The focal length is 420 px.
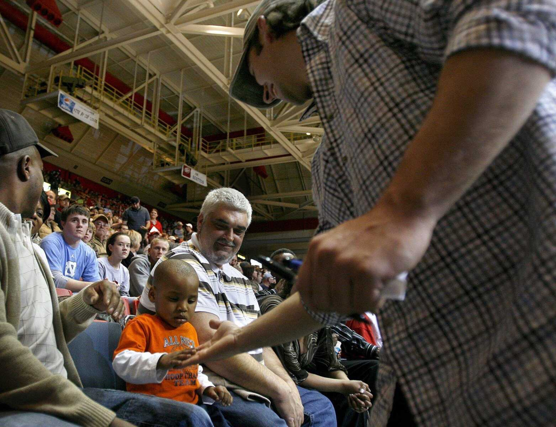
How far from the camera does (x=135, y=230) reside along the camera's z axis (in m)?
8.87

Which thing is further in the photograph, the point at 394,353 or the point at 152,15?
the point at 152,15

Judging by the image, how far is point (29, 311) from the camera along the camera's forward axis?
4.92 ft

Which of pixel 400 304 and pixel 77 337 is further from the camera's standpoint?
pixel 77 337

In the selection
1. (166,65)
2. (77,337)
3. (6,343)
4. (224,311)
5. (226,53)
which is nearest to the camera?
(6,343)

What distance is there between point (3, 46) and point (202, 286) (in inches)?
469

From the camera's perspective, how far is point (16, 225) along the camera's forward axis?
60.3 inches

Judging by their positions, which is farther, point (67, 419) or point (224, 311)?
point (224, 311)

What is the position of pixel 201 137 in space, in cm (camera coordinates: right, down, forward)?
(-283, -280, 1569)

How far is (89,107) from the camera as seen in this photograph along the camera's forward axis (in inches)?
396

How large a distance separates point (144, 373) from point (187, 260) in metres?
0.71

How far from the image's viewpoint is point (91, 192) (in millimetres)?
15039

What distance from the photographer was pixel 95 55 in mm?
12781

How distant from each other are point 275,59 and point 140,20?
11.5 m

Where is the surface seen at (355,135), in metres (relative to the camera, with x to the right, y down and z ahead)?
(0.14, -0.14, 0.77)

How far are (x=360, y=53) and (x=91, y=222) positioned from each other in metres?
6.10

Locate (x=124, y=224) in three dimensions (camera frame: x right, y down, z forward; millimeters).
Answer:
(-2861, 201, 7891)

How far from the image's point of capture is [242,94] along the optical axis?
4.82 feet

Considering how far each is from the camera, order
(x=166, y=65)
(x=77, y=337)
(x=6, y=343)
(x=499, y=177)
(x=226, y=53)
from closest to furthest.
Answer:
(x=499, y=177) < (x=6, y=343) < (x=77, y=337) < (x=226, y=53) < (x=166, y=65)

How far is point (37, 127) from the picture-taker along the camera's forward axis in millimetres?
12266

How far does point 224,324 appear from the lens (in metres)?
1.20

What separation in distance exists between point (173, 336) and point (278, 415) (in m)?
0.68

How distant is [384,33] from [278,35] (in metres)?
0.37
